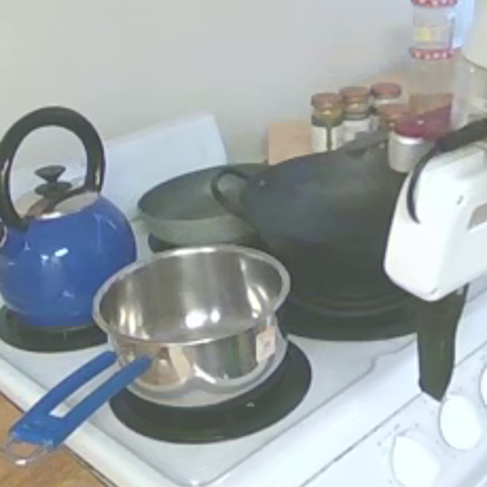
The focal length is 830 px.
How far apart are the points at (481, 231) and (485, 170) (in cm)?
4.1
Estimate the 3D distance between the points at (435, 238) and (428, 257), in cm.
1.2
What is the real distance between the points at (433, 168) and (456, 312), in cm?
11.1
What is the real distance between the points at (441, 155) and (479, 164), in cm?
2.4
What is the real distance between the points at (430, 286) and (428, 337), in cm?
8.0
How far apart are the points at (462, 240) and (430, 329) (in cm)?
8.6
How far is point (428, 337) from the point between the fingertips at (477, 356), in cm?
6.4
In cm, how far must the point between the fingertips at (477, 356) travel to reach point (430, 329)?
7.0
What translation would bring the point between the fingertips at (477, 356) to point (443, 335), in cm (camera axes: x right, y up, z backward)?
-3.8, 2.4, 5.4
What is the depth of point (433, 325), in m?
0.536
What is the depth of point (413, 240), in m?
0.472
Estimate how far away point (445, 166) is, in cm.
46.4
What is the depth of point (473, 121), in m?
0.488
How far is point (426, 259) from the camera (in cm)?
46.7
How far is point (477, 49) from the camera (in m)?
0.477
